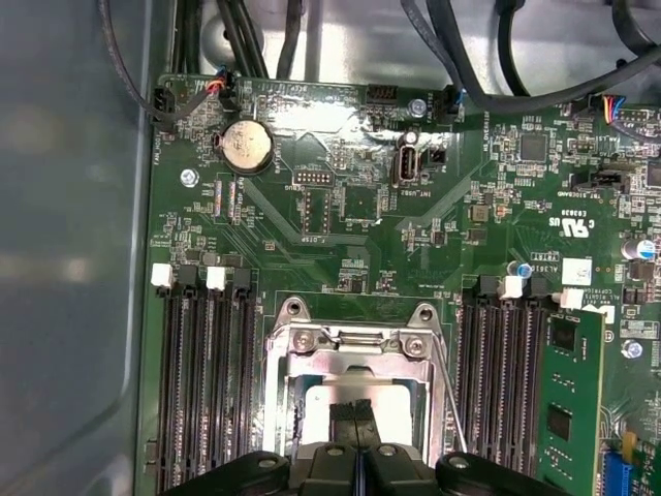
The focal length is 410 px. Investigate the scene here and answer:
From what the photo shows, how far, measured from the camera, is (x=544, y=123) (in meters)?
0.178

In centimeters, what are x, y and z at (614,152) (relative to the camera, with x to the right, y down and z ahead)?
(12.6, -4.4, 17.9)

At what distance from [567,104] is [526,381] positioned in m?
0.121

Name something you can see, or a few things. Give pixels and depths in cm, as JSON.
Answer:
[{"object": "green expansion card", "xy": [573, 404], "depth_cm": 15.3}, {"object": "silver cpu cover", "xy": [355, 344], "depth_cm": 16.7}]

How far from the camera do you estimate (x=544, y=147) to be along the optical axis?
0.177 metres

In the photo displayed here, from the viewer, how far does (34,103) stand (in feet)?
0.335

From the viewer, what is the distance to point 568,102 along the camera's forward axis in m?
0.178

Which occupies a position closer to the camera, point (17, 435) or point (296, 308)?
point (17, 435)

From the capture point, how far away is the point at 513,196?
17.7 centimetres

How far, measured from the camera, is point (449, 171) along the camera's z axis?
6.92 inches

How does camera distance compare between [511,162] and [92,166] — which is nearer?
[92,166]

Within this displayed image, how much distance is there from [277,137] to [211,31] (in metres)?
0.064

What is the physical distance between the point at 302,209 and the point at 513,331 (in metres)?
0.103

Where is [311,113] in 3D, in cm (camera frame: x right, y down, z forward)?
(-0.7, -5.9, 17.3)

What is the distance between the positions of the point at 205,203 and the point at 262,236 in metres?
0.028

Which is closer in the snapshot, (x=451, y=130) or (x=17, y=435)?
(x=17, y=435)

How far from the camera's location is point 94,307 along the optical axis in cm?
13.7

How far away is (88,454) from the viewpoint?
0.138m
